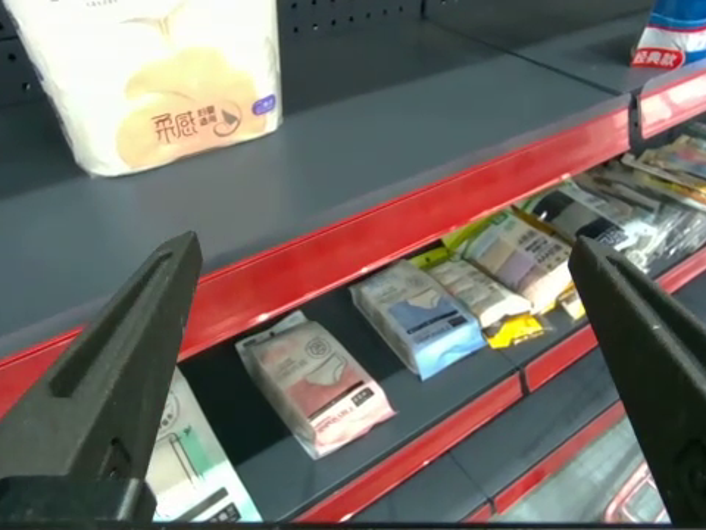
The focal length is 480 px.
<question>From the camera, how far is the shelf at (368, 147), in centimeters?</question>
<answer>37.5 cm</answer>
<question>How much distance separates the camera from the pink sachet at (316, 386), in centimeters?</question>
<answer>66.4 cm</answer>
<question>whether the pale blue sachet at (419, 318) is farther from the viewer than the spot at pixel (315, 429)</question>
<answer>yes</answer>
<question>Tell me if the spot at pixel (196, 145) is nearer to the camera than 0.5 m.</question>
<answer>yes</answer>
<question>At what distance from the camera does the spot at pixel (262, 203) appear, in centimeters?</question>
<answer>32.4 cm</answer>
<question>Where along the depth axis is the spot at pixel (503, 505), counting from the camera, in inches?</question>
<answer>39.0 in</answer>
